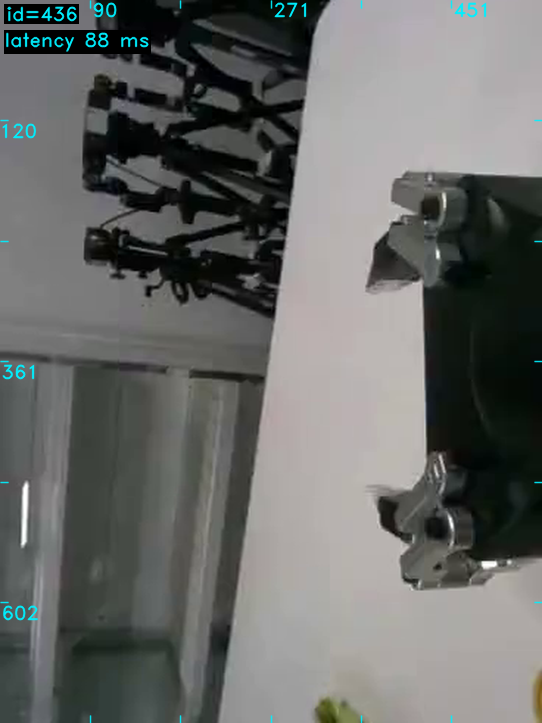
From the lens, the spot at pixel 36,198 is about 5 ft away.
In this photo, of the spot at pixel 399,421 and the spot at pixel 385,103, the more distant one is the spot at pixel 385,103.
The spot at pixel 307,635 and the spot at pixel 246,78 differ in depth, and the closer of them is the spot at pixel 307,635.
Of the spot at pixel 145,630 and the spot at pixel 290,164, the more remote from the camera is the spot at pixel 145,630.
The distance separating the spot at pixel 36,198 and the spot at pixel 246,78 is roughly 2 ft.
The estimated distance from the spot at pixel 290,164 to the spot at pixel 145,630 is 5 ft.
